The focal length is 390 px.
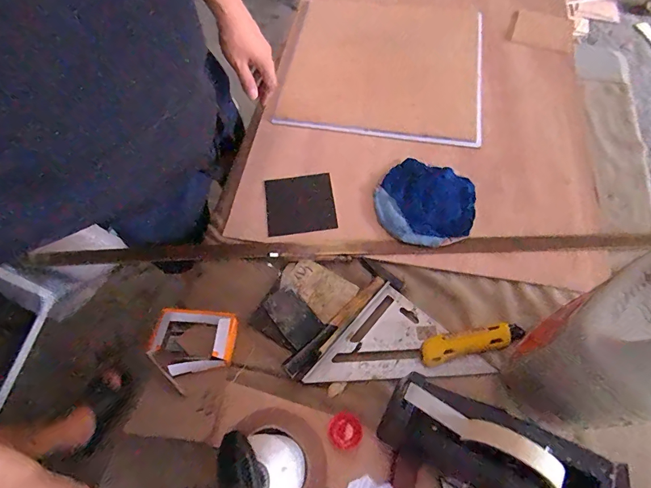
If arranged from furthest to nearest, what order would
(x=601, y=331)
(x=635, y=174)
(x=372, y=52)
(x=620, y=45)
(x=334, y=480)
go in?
1. (x=620, y=45)
2. (x=372, y=52)
3. (x=635, y=174)
4. (x=334, y=480)
5. (x=601, y=331)

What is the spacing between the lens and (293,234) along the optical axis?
602 millimetres

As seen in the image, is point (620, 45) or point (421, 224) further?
point (620, 45)

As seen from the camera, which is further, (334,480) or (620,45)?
(620,45)

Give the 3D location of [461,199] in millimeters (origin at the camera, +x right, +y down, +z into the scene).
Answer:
(217, -71, 617)

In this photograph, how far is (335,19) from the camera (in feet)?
2.786

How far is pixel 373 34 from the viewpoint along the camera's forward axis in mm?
829

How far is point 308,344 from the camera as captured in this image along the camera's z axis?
51.2 cm

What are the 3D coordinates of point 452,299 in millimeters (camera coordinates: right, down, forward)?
(182, 79, 556)

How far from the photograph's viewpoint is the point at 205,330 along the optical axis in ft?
1.733

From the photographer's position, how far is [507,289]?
0.563 metres

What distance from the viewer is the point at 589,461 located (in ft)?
1.177

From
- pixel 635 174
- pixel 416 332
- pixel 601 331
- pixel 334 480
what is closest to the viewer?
pixel 601 331

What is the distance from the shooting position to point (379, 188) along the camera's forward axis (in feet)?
2.070

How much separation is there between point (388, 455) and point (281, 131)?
0.542 metres

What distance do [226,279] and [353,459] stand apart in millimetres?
295

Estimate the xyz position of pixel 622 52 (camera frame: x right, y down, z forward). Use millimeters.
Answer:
(1459, -940, 1915)

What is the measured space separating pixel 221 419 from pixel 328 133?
1.614 feet

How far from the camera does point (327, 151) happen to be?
2.239 ft

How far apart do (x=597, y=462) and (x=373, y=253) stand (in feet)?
1.126

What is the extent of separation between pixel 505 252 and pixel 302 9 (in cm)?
69.5

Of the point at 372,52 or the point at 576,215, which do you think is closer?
the point at 576,215

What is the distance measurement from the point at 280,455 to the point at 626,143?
75.7 centimetres
